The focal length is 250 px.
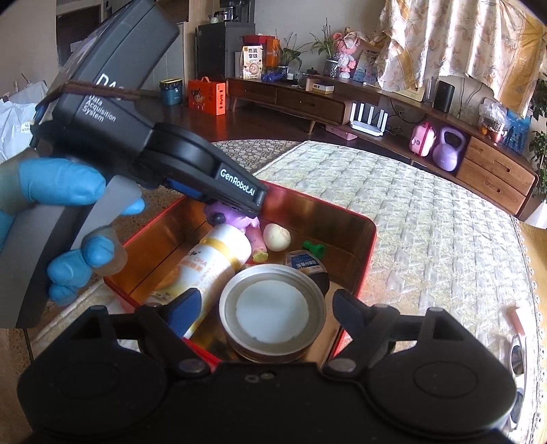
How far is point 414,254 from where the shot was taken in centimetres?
28.8

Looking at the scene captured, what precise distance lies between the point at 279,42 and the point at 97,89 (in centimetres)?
236.9

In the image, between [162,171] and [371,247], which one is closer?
[162,171]

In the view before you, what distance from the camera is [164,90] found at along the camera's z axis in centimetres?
232.8

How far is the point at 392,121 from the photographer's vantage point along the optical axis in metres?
1.584

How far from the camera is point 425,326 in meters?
0.070

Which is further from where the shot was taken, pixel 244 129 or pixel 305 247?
pixel 244 129

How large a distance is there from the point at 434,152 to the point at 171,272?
164.5 cm

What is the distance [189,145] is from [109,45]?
0.063 m

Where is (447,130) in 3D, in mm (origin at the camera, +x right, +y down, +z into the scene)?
(1083, -629, 1179)

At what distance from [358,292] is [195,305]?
0.375 feet

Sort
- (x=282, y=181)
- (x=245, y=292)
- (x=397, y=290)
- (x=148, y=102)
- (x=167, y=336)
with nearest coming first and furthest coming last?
(x=167, y=336)
(x=245, y=292)
(x=397, y=290)
(x=282, y=181)
(x=148, y=102)

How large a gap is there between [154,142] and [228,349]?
0.529 feet

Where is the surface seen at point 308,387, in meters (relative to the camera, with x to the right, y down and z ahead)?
(0.009, 0.034, 0.049)

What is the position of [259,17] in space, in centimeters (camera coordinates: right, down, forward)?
(-8.3, -202.9, 175.7)

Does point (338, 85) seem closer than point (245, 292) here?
No

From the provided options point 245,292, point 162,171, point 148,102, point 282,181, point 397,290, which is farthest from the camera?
point 148,102

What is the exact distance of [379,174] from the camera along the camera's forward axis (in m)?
0.434

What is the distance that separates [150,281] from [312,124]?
71.42 inches

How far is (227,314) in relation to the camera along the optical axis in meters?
0.171

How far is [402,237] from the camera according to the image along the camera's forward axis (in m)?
0.310

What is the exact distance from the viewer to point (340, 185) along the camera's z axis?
394mm

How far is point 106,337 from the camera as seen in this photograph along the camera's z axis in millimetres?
60
